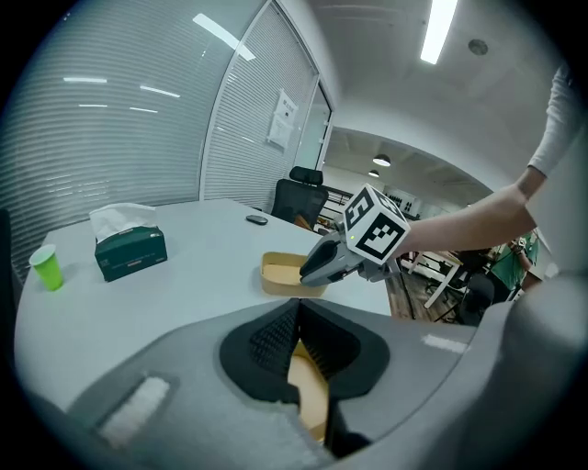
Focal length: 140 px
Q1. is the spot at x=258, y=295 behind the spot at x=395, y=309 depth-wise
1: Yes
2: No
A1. 2

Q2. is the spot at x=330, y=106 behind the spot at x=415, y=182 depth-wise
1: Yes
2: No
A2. 2

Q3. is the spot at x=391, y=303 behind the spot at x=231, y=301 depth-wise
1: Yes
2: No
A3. 1

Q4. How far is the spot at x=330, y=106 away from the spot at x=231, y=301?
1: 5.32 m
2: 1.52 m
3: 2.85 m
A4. 3

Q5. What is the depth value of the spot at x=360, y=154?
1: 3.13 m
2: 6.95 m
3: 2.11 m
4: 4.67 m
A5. 1

